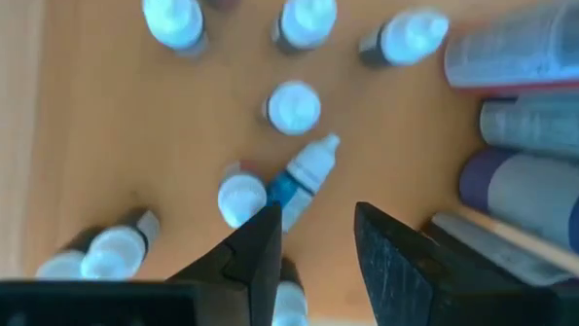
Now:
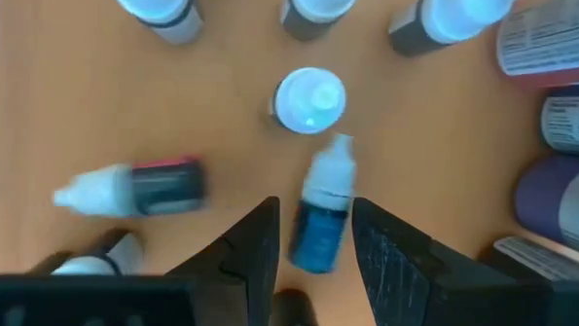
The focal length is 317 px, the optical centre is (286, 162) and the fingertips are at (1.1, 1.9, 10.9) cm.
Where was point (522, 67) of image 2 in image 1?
[462, 80]
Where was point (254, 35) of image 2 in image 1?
[250, 52]
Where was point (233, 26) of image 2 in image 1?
[233, 45]
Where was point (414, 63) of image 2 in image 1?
[379, 76]
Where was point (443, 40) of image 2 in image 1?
[396, 62]
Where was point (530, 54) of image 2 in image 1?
[467, 70]
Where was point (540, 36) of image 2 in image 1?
[472, 58]
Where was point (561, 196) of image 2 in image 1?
[490, 179]
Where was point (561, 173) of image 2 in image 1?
[492, 162]
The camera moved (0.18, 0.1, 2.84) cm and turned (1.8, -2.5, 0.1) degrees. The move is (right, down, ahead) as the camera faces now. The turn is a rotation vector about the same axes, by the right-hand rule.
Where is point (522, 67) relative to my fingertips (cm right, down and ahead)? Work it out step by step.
Match in image 1: (462, 80)
Lens distortion: small
Corrected for the turn = (462, 80) rotated by (-1.8, 2.5, -0.1) degrees = (479, 88)
Shift in x = 479 - 522 = -43 px
Pixels from centre = 479 - 286 = 193 px
Depth = (focal length * move right - pixels from centre * move ahead) / shift = (317 * 0.18 - 193 * 2.84) / (-43) = (57.06 - 548.12) / (-43) = -491.06 / (-43) = 11.4 cm
Right of the camera = (x - centre x) * depth / focal length = (522 - 286) * 11.4 / 317 = 8.5 cm
Down from the camera = (y - centre y) * depth / focal length = (67 - 162) * 11.4 / 317 = -3.4 cm
From the fingertips = (right, down, depth) - fingertips = (8.5, -3.4, 11.4) - (1.1, 1.9, 10.9) = (7.4, -5.3, 0.5) cm
Between the fingers? no
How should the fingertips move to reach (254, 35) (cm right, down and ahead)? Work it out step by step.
Match in image 1: (250, 52)
Lens distortion: small
Corrected for the turn = (250, 52) rotated by (-1.8, 2.5, -0.1) degrees = (264, 64)
Shift in y = 64 - 35 = 29 px
Pixels from centre = 64 - 162 = -98 px
Depth = (focal length * move down - pixels from centre * move ahead) / shift = (317 * 0.1 - (-98) * 2.84) / 29 = (31.7 - (-278.32)) / 29 = 310.02 / 29 = 10.7 cm
Right of the camera = (x - centre x) * depth / focal length = (254 - 286) * 10.7 / 317 = -1.1 cm
Down from the camera = (y - centre y) * depth / focal length = (35 - 162) * 10.7 / 317 = -4.3 cm
From the fingertips = (right, down, depth) - fingertips = (-1.1, -4.3, 10.7) - (1.1, 1.9, 10.9) = (-2.2, -6.2, -0.2) cm
Between the fingers? no
